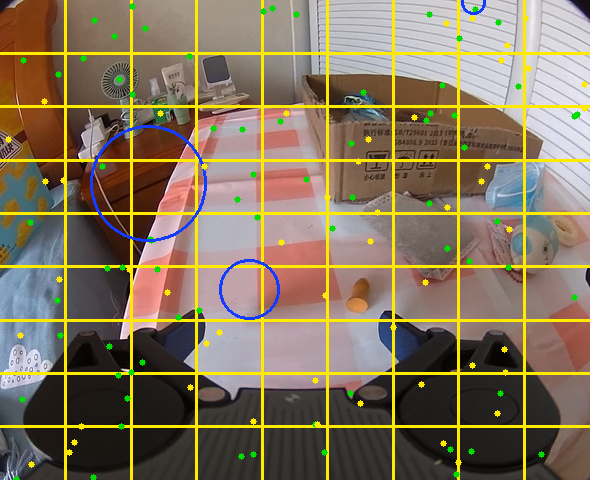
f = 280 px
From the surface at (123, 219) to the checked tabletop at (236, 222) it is 421 millimetres.
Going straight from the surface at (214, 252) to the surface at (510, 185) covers 290 millimetres.
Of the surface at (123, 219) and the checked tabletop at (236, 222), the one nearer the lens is the checked tabletop at (236, 222).
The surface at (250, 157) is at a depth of 312 millimetres.
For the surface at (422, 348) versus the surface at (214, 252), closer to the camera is the surface at (422, 348).
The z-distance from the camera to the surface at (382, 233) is 210 millimetres.
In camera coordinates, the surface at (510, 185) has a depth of 208 millimetres.
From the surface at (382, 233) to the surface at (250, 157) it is 185 millimetres.
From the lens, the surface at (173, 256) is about 205 millimetres away.
